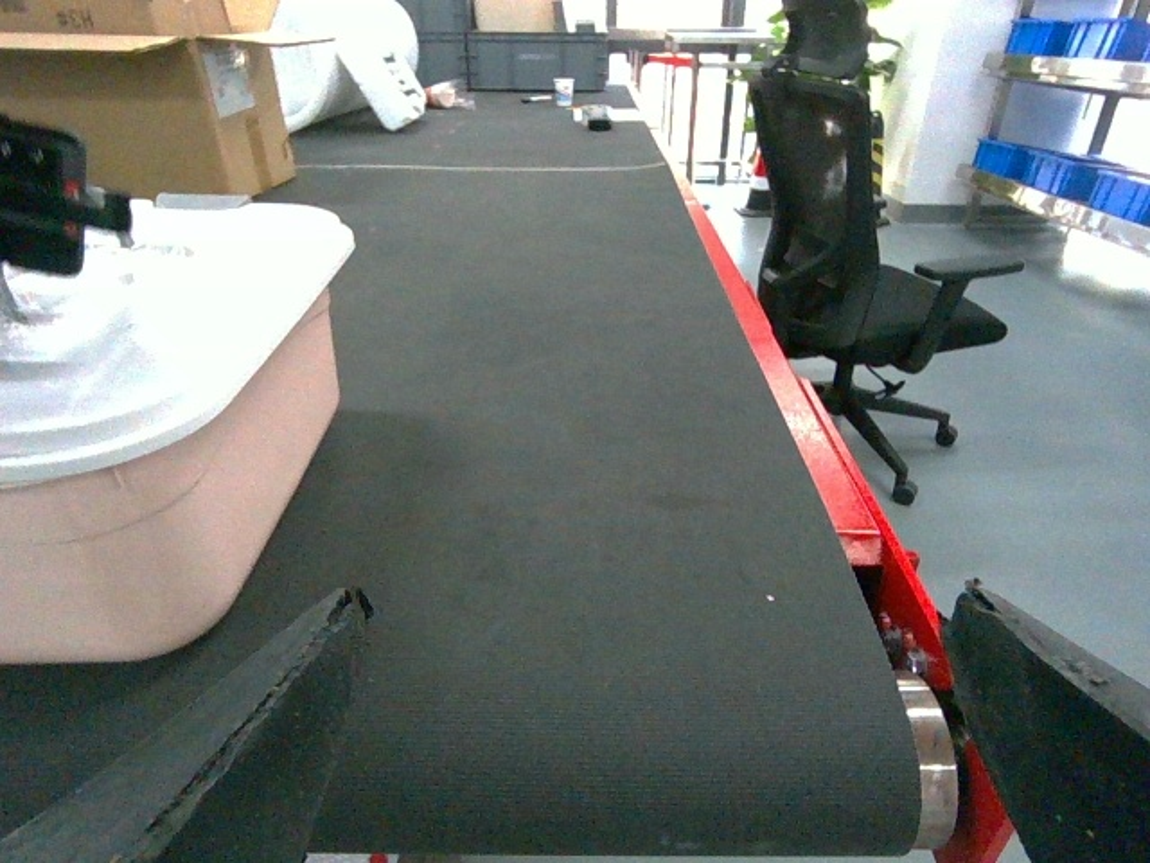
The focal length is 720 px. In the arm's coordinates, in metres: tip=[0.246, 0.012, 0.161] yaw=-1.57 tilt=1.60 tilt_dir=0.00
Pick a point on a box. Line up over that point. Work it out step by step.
Box: at (164, 522)
Where the gripper would land: below the picture
Error right in the picture ≈ -0.201 m
Error up in the picture ≈ 0.185 m
Picture right, in the arm's axes = (cos(yaw), sin(yaw)) = (cos(-1.57), sin(-1.57)) = (0.001, -1.000)
Picture up, in the arm's axes = (-sin(yaw), cos(yaw)) = (1.000, 0.001)
Move = error right · picture right + error up · picture up = -0.201 · (0.001, -1.000) + 0.185 · (1.000, 0.001) = (0.185, 0.201) m
New position = tip + move = (0.246, 0.012) + (0.185, 0.201) = (0.431, 0.213) m
Length of the move = √(0.185² + 0.201²) = 0.273 m
Lined up before the move (within 0.02 m)? 0.273 ≥ 0.02, so no
